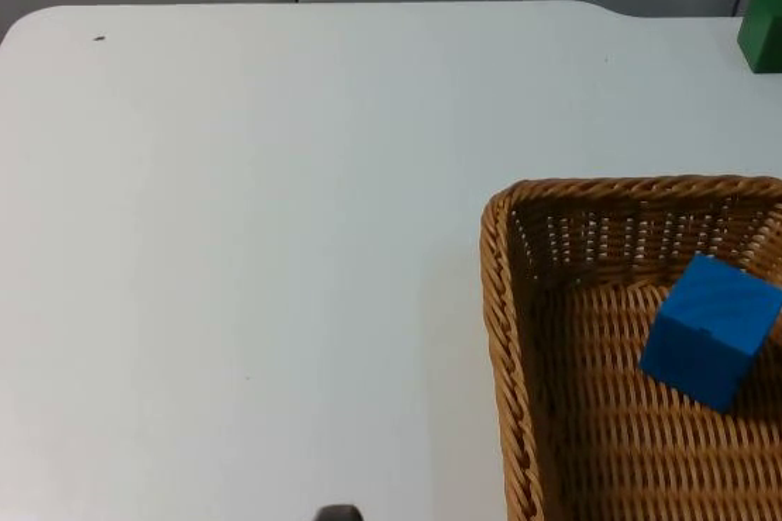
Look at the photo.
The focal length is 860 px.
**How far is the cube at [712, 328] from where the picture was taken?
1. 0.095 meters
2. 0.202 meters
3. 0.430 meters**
3. 0.430 meters

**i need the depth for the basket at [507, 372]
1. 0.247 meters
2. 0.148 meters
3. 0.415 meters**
3. 0.415 meters

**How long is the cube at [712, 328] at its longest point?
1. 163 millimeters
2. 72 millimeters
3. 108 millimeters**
2. 72 millimeters

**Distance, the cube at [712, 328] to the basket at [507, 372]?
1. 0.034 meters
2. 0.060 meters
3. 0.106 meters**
3. 0.106 meters

